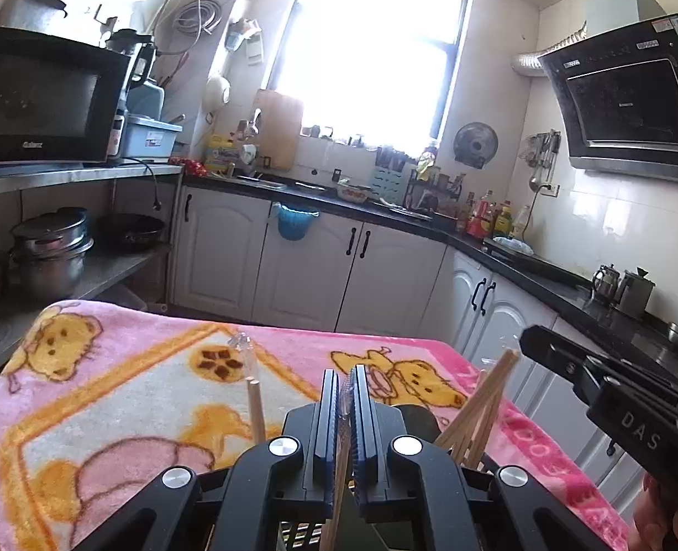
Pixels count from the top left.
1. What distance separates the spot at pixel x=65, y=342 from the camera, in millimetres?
367 millimetres
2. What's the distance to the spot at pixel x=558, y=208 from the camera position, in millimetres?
1507 millimetres
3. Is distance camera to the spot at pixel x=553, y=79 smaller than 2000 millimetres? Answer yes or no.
yes
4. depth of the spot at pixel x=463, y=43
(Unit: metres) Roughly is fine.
1.77 metres
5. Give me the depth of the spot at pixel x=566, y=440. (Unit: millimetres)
591 millimetres
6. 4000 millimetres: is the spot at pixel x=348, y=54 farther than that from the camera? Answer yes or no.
no
